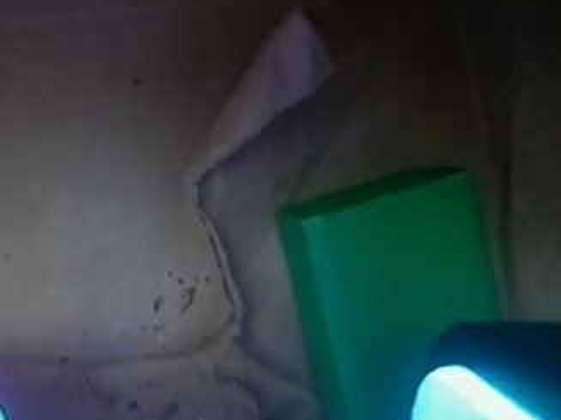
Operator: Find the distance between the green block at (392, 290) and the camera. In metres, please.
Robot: 0.088 m
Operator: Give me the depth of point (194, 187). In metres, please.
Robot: 0.100 m
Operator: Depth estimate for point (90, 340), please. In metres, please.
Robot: 0.097 m
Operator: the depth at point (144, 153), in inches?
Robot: 3.9 in
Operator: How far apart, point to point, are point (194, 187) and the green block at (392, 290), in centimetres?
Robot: 3.7 cm
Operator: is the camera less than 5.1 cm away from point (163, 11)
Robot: no
